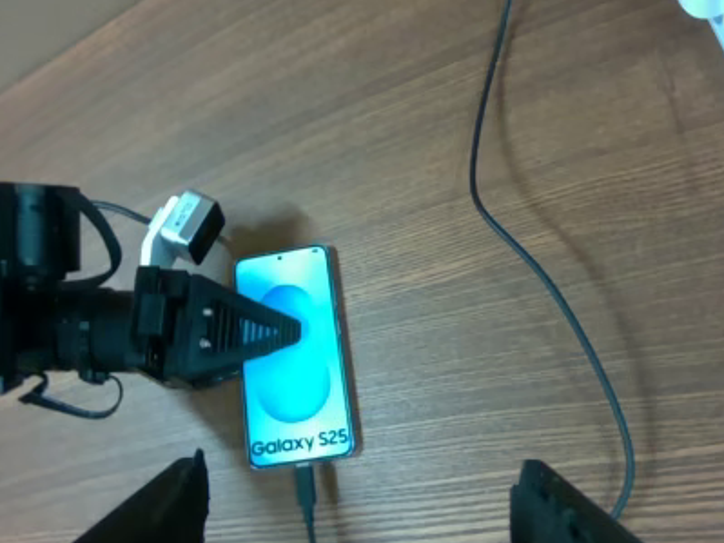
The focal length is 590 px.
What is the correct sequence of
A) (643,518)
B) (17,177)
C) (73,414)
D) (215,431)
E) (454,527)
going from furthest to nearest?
(17,177) > (73,414) > (215,431) > (454,527) > (643,518)

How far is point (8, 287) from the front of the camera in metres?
0.363

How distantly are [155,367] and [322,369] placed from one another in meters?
0.105

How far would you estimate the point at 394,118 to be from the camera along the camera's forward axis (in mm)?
421

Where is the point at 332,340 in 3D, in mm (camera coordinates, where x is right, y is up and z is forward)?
(-19, -46, 393)

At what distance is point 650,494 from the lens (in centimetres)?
29.6

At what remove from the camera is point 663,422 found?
11.82 inches

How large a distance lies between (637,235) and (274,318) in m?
0.225

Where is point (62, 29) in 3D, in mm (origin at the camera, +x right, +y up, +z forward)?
(-324, 261, 631)

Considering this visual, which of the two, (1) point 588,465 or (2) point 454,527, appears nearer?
(1) point 588,465

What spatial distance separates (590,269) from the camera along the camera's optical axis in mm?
334

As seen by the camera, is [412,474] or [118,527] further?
[412,474]

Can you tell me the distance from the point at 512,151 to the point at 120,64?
16.91 inches

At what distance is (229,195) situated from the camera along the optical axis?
481mm

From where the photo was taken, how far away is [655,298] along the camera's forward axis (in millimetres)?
315

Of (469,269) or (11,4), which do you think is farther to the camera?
(11,4)

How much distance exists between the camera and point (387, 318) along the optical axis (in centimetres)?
38.7

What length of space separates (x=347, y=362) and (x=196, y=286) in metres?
0.110

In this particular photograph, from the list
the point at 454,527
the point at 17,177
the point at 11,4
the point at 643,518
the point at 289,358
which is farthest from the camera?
the point at 17,177

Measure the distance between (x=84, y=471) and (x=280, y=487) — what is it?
0.201m

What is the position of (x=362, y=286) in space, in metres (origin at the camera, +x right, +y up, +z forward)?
(0.000, -0.010, 0.402)

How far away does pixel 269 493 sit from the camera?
399 mm

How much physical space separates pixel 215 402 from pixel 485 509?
21.2 cm
